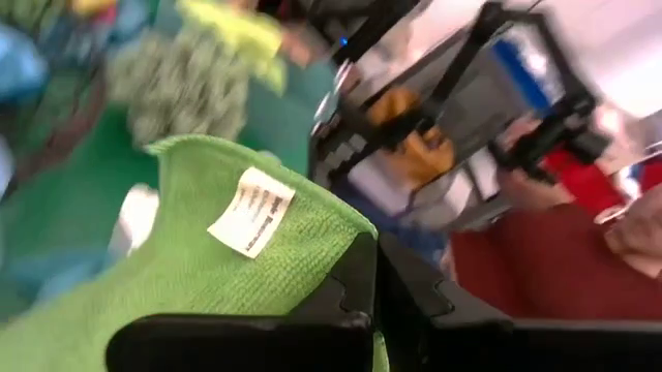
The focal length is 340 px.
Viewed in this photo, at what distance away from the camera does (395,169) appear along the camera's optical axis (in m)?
1.371

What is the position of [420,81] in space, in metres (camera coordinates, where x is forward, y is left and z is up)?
(1.436, -0.371, 0.466)

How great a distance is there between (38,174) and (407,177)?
1227 mm

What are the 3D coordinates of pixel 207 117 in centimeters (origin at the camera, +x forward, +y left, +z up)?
(34.5, 13.1, 7.5)

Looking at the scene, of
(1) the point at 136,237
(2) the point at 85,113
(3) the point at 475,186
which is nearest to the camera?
(1) the point at 136,237

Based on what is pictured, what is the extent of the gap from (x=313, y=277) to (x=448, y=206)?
123.2 cm

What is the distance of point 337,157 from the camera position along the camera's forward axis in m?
0.873

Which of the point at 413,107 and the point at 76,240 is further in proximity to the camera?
the point at 413,107

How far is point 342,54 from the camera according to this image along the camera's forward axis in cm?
66.8

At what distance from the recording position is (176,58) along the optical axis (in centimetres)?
33.6

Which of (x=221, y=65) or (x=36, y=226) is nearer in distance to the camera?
(x=36, y=226)

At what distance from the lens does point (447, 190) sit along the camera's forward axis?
49.94 inches

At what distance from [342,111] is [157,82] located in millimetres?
516

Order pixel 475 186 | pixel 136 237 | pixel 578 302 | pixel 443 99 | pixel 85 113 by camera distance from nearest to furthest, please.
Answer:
pixel 136 237 < pixel 85 113 < pixel 578 302 < pixel 443 99 < pixel 475 186

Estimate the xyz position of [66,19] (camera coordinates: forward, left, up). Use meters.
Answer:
(0.382, 0.308, 0.196)

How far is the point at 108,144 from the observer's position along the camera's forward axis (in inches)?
13.99

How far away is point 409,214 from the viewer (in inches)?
52.58

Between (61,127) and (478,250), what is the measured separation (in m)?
0.702

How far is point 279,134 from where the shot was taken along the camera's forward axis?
51.8cm

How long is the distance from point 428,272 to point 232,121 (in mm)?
342

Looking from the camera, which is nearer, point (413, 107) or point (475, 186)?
point (413, 107)

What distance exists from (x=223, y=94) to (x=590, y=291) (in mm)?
666

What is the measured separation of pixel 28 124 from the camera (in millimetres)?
314
